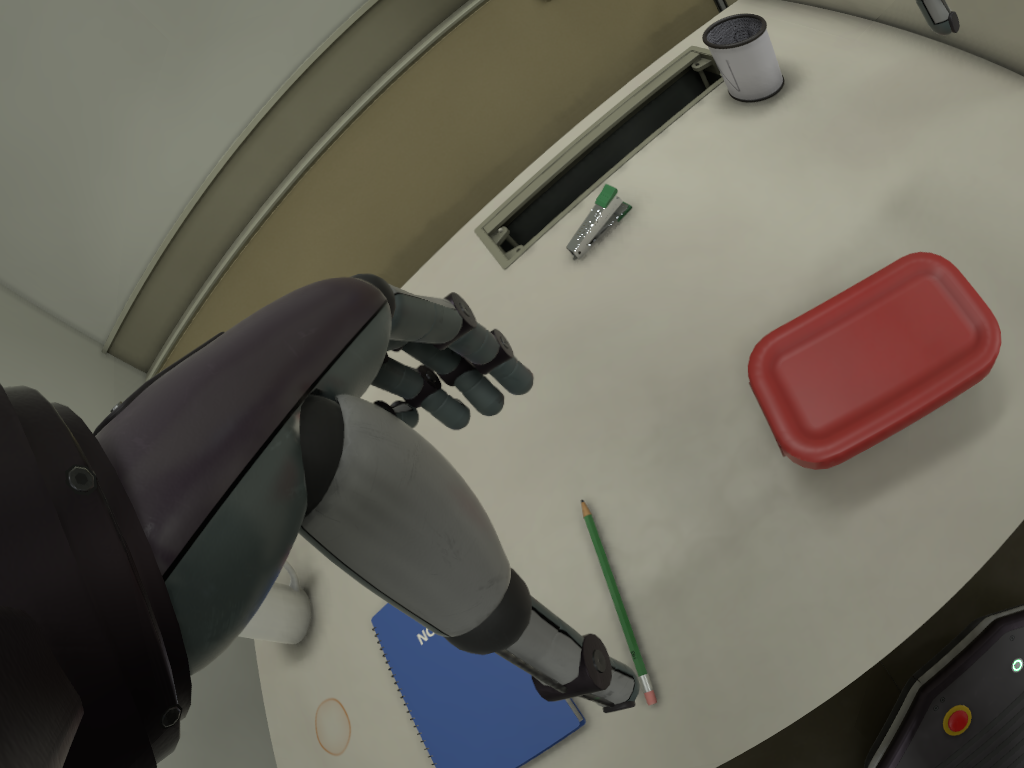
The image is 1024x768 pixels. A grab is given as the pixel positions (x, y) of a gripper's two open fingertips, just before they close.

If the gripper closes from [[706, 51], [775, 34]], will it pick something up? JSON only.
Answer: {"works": true}

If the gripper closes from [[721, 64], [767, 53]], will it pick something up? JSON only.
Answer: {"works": false, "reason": "too_narrow"}

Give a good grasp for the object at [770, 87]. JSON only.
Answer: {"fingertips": [[707, 60], [777, 40]]}

